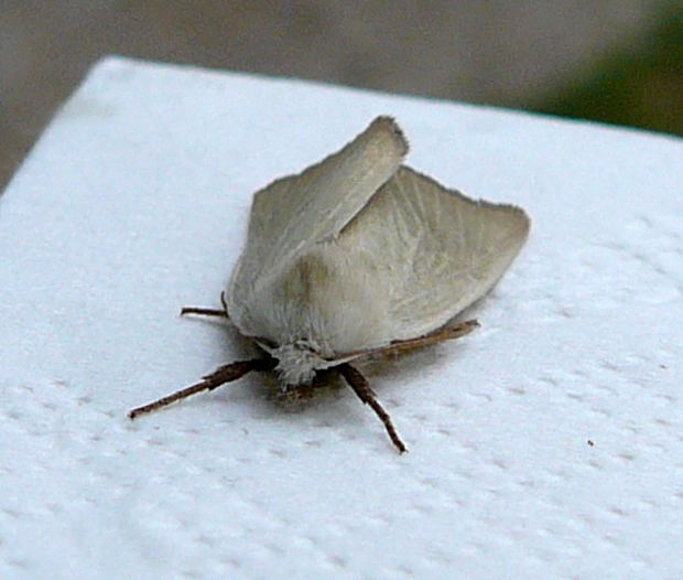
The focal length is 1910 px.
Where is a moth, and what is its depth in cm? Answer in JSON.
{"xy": [357, 268], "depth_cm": 8.9}
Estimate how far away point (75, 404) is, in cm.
8.6
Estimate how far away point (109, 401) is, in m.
0.086
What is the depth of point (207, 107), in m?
0.109
